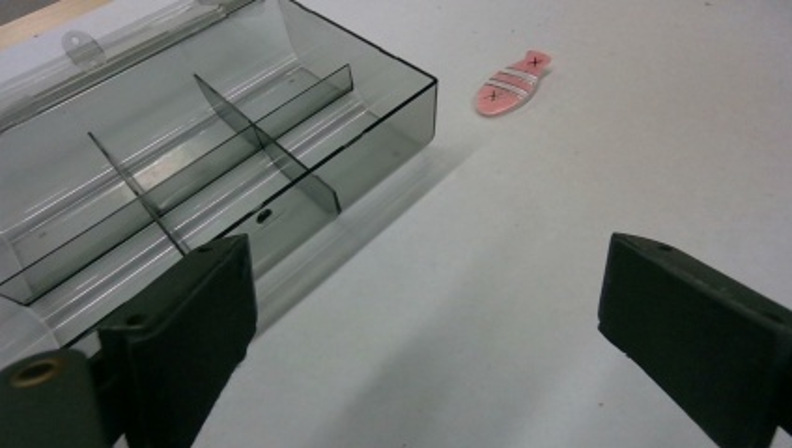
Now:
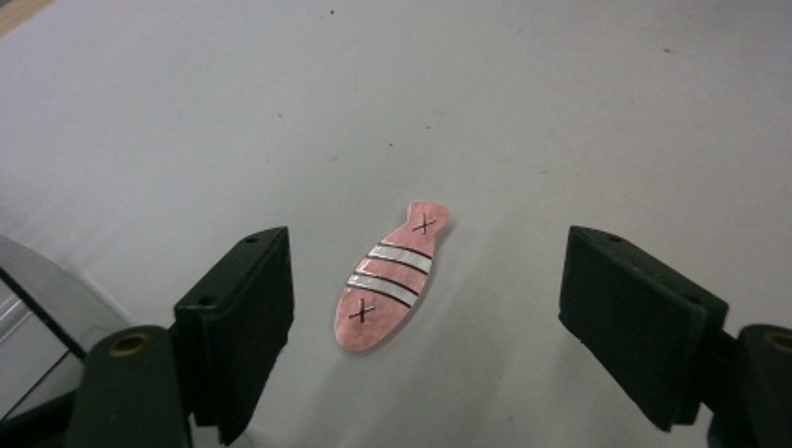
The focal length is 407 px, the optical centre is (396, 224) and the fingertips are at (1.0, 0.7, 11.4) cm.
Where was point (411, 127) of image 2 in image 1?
[528, 21]
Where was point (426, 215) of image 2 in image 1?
[536, 58]
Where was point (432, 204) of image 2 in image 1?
[541, 53]
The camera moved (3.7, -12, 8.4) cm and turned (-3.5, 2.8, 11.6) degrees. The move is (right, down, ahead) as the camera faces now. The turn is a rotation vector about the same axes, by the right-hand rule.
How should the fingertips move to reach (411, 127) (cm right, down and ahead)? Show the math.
Match in image 1: (528, 21)
Lens distortion: small
Without the rotation = (528, 21) rotated by (3.5, -2.8, -11.6) degrees = (464, -29)
Shift in y = -29 - 127 = -156 px
Pixels from centre = -29 - 224 = -253 px
Depth = (focal length * move down - pixels from centre * move ahead) / shift = (407 * (-12) - (-253) * 8.4) / (-156) = (-4884 - (-2125.2)) / (-156) = -2758.8 / (-156) = 17.7 cm
Right of the camera = (x - centre x) * depth / focal length = (411 - 396) * 17.7 / 407 = 0.7 cm
Down from the camera = (y - centre y) * depth / focal length = (127 - 224) * 17.7 / 407 = -4.2 cm
Offset = (right, down, depth) - fingertips = (0.7, -4.2, 17.7) - (1.0, 0.7, 11.4) = (-0.3, -4.9, 6.3) cm
Would the fingertips close on that exact spot? no
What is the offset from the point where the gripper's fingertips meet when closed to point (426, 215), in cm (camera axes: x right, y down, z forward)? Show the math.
Match in image 1: (536, 58)
Lens distortion: small
Without the rotation = (536, 58) rotated by (3.5, -2.8, -11.6) degrees = (479, 7)
Shift in y = 7 - 215 = -208 px
Pixels from centre = 7 - 224 = -217 px
Depth = (focal length * move down - pixels from centre * move ahead) / shift = (407 * (-12) - (-217) * 8.4) / (-208) = (-4884 - (-1822.8)) / (-208) = -3061.2 / (-208) = 14.7 cm
Right of the camera = (x - centre x) * depth / focal length = (426 - 396) * 14.7 / 407 = 1.1 cm
Down from the camera = (y - centre y) * depth / focal length = (215 - 224) * 14.7 / 407 = -0.3 cm
Offset = (right, down, depth) - fingertips = (1.1, -0.3, 14.7) - (1.0, 0.7, 11.4) = (0.1, -1.0, 3.3) cm
Would the fingertips close on that exact spot? no
